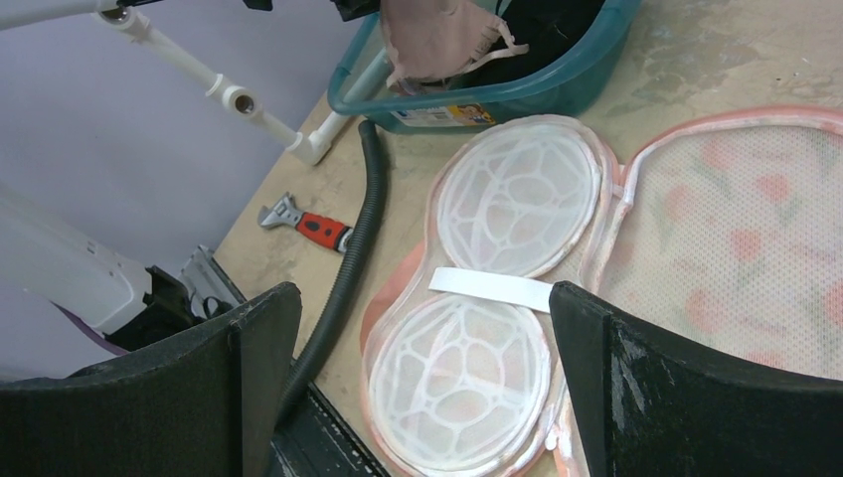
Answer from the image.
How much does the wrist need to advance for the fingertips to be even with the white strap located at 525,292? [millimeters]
100 millimeters.
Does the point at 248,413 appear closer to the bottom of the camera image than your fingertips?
Yes.
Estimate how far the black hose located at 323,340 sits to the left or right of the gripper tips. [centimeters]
That's 10.7 centimeters to the left.
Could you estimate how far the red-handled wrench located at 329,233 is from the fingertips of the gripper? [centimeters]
Around 39.9 centimeters, I'd say.
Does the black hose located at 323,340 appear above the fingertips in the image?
No.
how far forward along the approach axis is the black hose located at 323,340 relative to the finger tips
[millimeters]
Approximately 119 millimeters.
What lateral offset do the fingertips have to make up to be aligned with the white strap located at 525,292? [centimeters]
About 7.6 centimeters to the right, I think.
